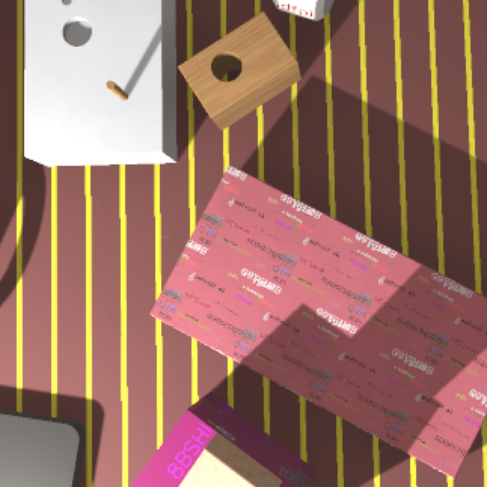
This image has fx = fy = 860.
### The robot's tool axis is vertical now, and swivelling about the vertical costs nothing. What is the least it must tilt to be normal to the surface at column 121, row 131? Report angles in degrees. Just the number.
0

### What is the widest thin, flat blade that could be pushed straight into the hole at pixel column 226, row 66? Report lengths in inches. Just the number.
0.8

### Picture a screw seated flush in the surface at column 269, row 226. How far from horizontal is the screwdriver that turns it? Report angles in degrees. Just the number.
90

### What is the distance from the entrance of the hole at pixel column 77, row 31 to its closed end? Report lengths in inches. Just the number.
0.3

